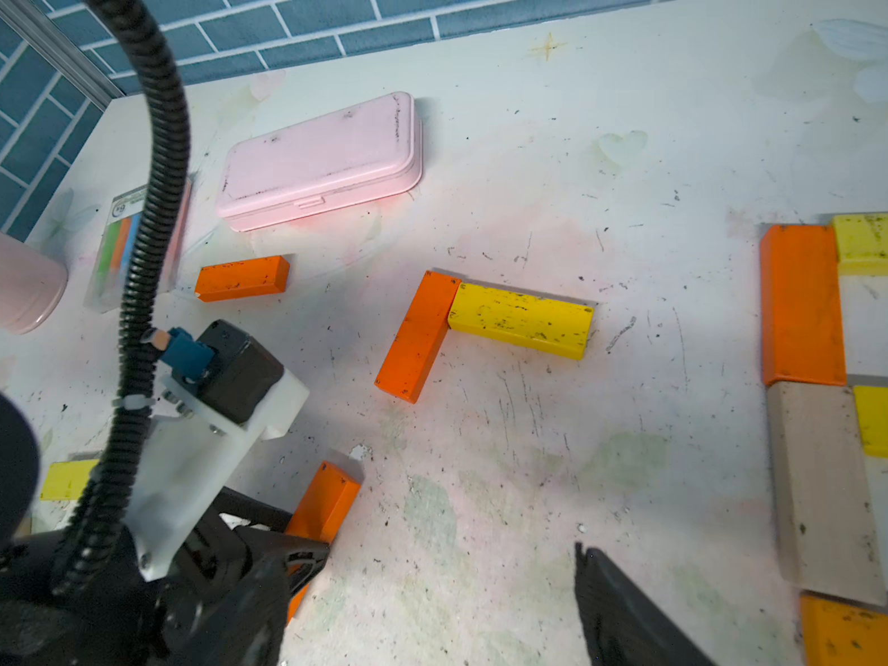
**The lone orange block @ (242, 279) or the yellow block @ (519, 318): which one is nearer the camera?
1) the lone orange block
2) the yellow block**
2

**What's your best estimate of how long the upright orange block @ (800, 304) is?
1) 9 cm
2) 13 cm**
1

